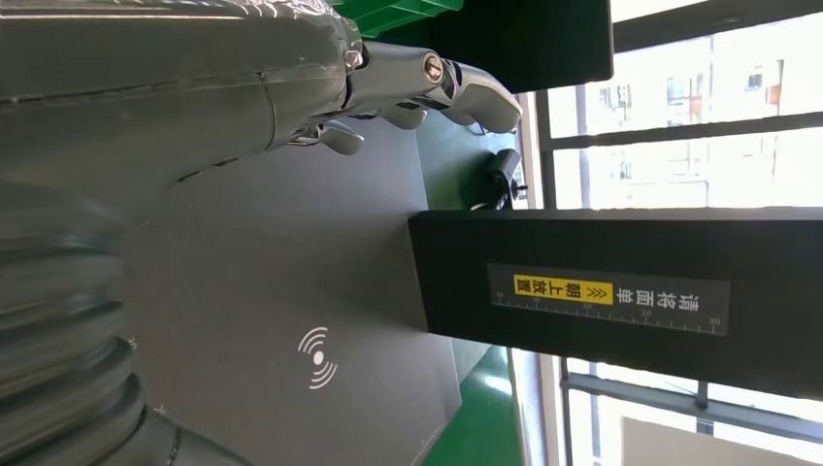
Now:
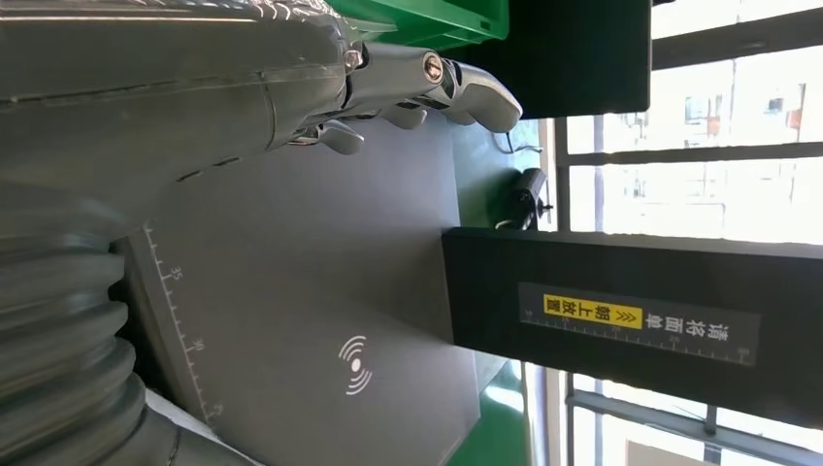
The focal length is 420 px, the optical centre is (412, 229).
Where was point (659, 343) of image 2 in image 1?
[631, 317]
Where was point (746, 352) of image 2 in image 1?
[718, 322]
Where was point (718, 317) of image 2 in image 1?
[688, 288]
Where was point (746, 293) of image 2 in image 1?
[716, 262]
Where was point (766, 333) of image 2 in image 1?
[737, 301]
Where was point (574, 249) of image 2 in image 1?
[544, 225]
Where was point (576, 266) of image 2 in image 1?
[545, 244]
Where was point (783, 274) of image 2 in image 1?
[752, 239]
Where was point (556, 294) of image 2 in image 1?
[526, 274]
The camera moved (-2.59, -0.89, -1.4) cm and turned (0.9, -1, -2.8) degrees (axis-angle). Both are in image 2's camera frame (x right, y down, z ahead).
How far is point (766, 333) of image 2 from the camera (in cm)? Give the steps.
In image 1: (737, 301)
Lens distortion: small
Corrected for the turn = (737, 301) rotated by (-0.9, 1, 2.8) degrees = (746, 325)
Disparity in x = 746 - 766 = -20 px
Pixels from centre = 746 - 412 = 334 px
Depth = (focal length * move right - pixels from centre * move ahead) / disparity = (420 * (-2.59) - 334 * (-1.4)) / (-20) = (-1087.8 - (-467.6)) / (-20) = -620.2 / (-20) = 31.0 cm
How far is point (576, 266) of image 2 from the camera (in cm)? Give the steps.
In image 1: (545, 244)
Lens distortion: small
Corrected for the turn = (545, 244) rotated by (-0.9, 1, 2.8) degrees = (552, 257)
Disparity in x = 552 - 576 = -24 px
Pixels from centre = 552 - 412 = 140 px
Depth = (focal length * move right - pixels from centre * move ahead) / disparity = (420 * (-2.59) - 140 * (-1.4)) / (-24) = (-1087.8 - (-196)) / (-24) = -891.8 / (-24) = 37.2 cm
